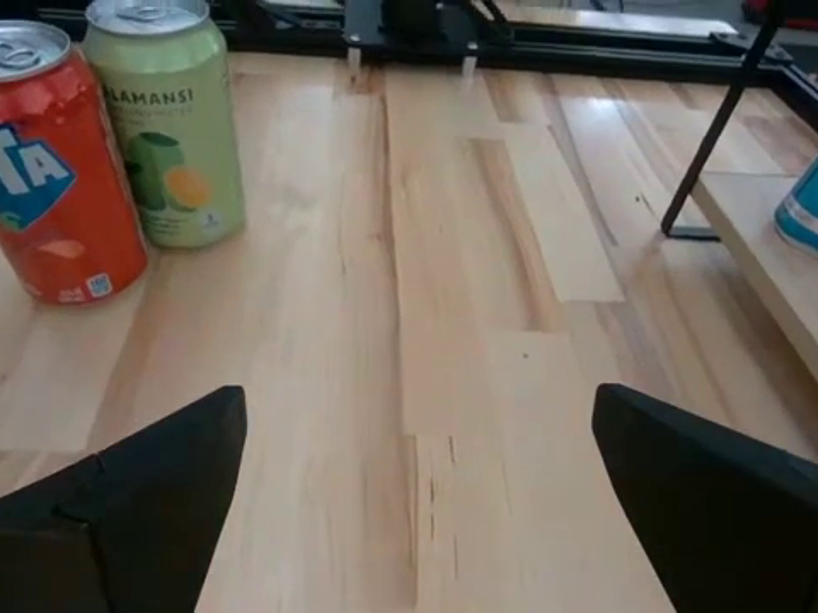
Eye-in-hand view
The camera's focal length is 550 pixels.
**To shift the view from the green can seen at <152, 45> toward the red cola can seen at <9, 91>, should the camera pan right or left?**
left

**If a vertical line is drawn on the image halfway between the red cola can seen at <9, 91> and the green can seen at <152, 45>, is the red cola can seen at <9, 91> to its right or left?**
left

